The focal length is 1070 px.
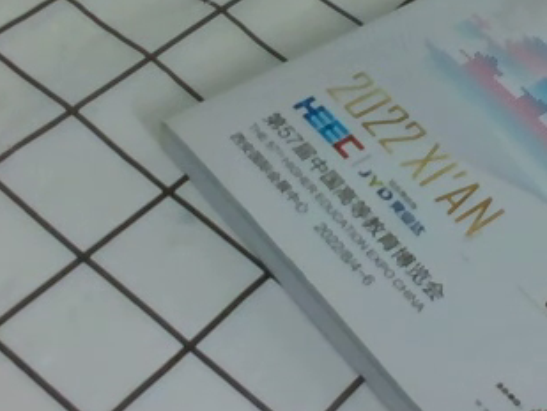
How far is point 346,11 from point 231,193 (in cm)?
12.0

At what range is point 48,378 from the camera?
330 millimetres

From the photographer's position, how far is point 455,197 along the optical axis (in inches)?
14.73

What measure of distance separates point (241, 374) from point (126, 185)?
8.2cm

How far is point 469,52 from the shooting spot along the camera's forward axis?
1.380 ft

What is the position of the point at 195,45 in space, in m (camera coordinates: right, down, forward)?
(-0.030, -0.062, 0.421)

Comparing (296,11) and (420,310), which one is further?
(296,11)

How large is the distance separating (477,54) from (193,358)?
171 mm

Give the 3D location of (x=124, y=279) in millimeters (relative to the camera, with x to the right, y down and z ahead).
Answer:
(-48, 24, 354)

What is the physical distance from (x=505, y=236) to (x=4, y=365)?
0.552ft

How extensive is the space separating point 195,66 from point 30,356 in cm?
13.5

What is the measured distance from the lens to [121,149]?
386 mm

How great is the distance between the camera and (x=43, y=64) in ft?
1.327

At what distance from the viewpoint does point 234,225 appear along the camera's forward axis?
1.213ft

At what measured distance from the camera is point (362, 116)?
0.392m

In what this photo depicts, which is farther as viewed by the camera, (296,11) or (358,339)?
(296,11)

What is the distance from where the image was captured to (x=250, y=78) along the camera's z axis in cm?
41.6

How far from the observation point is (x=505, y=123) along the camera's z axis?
39.9 cm

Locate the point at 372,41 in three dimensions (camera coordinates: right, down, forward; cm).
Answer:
(3.9, -6.4, 41.8)

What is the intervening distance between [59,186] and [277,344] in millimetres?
93
